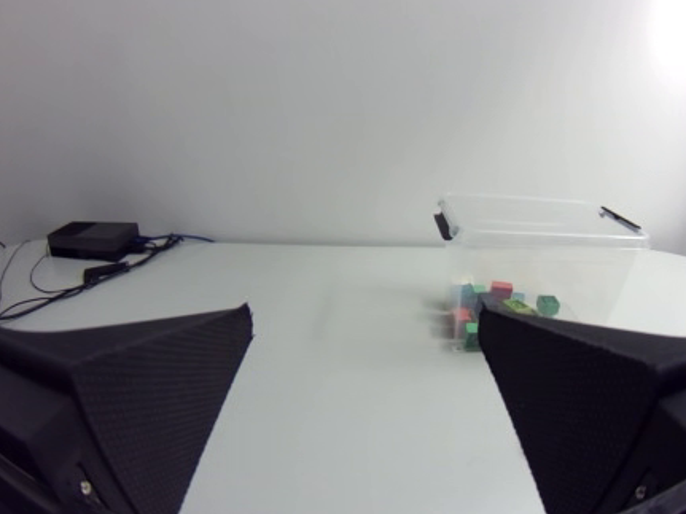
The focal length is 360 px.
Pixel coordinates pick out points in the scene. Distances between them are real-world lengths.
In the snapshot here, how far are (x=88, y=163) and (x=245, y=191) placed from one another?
474 millimetres

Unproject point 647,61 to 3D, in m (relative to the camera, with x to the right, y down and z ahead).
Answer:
(0.805, -0.499, 0.591)

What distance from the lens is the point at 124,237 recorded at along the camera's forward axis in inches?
28.68

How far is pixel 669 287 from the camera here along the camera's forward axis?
557 mm

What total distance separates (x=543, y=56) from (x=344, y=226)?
613 mm

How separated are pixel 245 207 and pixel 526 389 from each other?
787 mm

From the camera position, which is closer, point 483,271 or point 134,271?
point 483,271

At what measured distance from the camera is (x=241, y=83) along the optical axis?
0.689 meters

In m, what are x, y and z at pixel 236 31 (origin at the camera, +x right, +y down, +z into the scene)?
(-0.238, -0.476, 0.639)

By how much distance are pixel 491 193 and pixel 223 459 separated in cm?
73.5

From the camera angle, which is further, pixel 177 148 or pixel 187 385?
pixel 177 148

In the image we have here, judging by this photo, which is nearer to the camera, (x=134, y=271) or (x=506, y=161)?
(x=134, y=271)

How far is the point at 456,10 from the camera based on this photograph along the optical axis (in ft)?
1.980

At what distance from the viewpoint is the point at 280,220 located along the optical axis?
2.662 ft

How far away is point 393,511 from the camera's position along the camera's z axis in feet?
0.816

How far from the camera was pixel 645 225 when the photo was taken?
0.776m

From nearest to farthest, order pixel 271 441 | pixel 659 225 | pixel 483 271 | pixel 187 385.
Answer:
pixel 187 385 < pixel 271 441 < pixel 483 271 < pixel 659 225

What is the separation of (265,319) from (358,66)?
0.526 metres

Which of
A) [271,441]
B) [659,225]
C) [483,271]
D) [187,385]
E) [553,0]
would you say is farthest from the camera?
[659,225]

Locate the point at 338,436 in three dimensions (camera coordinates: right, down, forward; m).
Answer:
(-0.007, 0.182, 0.333)

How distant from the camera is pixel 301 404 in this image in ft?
1.230

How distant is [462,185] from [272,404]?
24.06 inches

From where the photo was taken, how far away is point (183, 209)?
81.0cm
